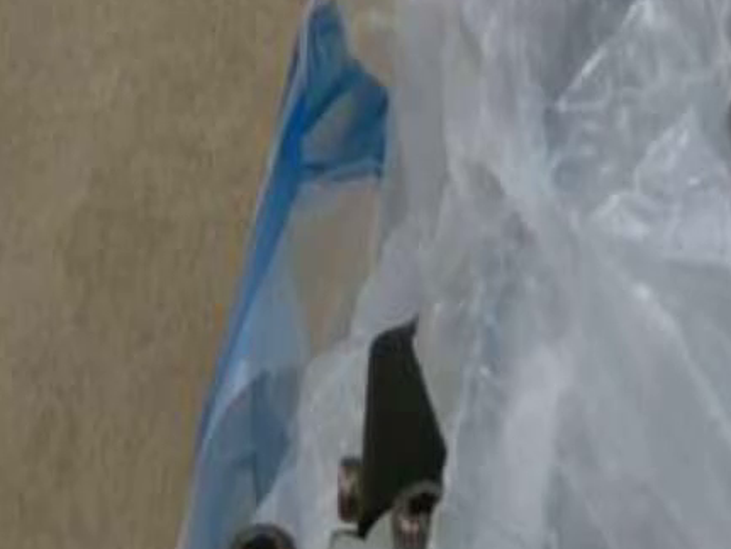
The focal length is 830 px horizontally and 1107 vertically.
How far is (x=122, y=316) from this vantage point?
484 mm

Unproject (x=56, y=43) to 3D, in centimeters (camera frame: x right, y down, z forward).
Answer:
(-19.1, -10.8, 53.0)

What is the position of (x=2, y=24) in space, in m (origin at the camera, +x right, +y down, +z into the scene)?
(-0.225, -0.117, 0.533)

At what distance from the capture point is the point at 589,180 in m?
0.103

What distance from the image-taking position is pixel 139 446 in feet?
1.527

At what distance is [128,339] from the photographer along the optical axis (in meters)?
0.481

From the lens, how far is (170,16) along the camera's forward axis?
536 millimetres

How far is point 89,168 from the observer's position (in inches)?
19.99

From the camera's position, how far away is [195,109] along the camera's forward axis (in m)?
0.519

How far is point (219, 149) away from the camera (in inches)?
20.16

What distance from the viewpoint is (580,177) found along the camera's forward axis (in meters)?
0.104
